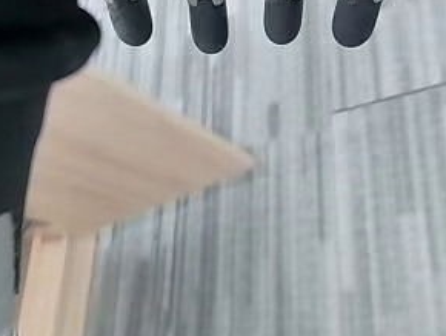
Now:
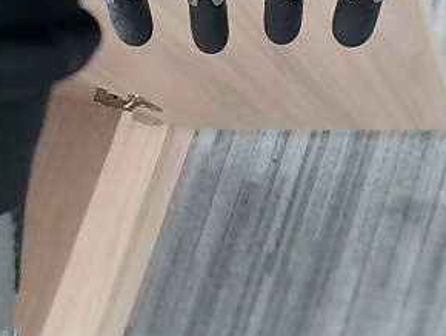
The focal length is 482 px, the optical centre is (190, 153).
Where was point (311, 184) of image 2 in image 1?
[183, 244]
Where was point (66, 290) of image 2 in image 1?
out of view
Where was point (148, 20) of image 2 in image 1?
on the gripper
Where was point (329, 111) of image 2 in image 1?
[163, 181]
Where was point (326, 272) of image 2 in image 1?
[208, 309]
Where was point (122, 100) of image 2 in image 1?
hidden
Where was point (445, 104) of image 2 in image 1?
[223, 150]
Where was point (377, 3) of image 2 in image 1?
on the gripper
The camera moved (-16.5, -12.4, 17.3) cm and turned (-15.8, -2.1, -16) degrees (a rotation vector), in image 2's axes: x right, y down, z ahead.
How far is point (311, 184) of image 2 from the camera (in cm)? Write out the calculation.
In image 1: (183, 244)
Lens distortion: small
Corrected for the turn = (183, 244) rotated by (15.8, 2.1, 16) degrees = (194, 109)
Shift in x = 194 - 311 = -117 px
Pixels from centre = 194 - 190 = 4 px
Depth = (focal length · move right - pixels from centre · move ahead) / shift = (482 · (-16.5) - 4 · 17.3) / (-117) = (-7953 - 69.2) / (-117) = -8022.2 / (-117) = 68.6 cm
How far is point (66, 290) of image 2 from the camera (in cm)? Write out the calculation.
In image 1: out of view, so can't triangulate
Depth by eye ≈ 79.9 cm
